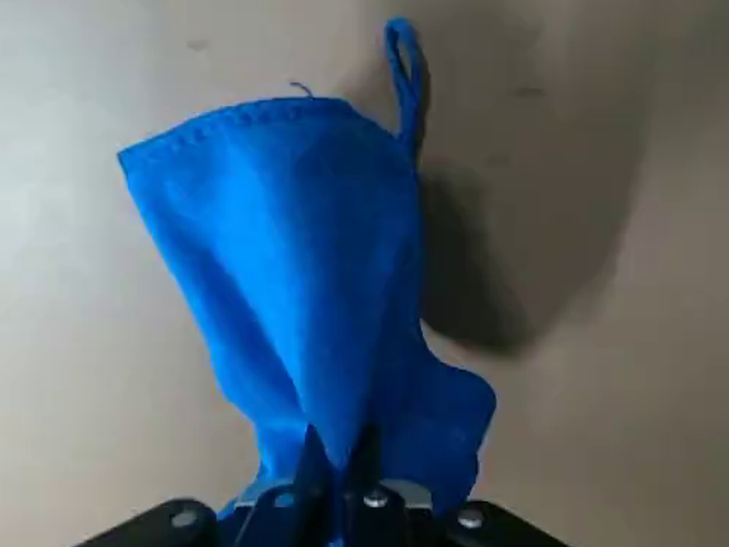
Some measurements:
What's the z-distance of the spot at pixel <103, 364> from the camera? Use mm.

It's 285 mm away.

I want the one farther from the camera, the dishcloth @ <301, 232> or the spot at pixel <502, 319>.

Farther: the spot at pixel <502, 319>

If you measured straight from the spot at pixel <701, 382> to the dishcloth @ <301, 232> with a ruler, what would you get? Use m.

I'd say 0.253 m.

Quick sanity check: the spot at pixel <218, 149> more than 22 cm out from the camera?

No

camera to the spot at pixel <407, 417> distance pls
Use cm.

Estimated at 15.6 cm.

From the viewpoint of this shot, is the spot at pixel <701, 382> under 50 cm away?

Yes

